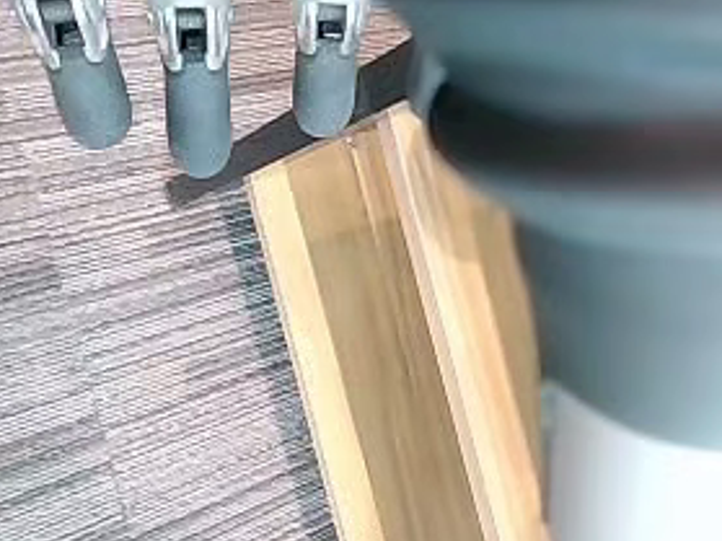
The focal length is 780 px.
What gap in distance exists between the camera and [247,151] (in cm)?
46.6

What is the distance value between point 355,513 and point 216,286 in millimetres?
197

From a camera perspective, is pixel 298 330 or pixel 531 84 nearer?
pixel 531 84

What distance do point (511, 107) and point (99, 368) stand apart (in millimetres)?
527

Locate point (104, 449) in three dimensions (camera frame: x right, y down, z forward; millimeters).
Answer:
(-184, 128, 540)

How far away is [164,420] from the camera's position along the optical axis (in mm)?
566

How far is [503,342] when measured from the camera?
37.3 centimetres

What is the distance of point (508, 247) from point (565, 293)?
30.5cm

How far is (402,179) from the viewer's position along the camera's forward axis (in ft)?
1.25

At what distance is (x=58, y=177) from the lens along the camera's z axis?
1.736 ft

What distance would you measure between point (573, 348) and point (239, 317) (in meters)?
0.55

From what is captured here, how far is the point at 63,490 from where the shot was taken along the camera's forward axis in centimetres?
52.3

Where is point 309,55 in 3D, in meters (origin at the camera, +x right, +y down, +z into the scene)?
(-0.011, -0.044, 0.157)

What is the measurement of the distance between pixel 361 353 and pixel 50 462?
0.751 ft

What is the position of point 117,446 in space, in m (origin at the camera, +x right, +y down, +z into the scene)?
(-0.177, 0.127, 0.546)

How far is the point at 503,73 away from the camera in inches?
2.27

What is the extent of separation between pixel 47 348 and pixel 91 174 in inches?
5.07

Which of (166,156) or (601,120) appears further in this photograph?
(166,156)

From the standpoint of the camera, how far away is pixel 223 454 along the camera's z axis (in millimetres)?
593

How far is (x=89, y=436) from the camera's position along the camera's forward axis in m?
0.53
